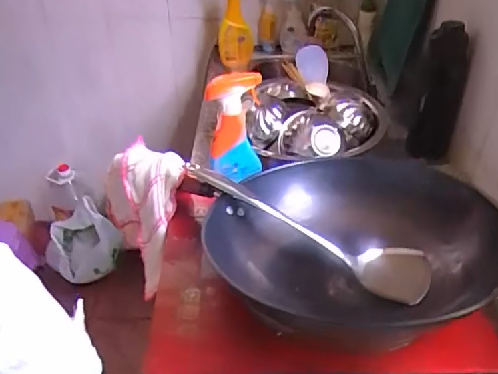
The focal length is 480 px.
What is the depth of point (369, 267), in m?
0.63
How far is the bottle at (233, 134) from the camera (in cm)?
81.3
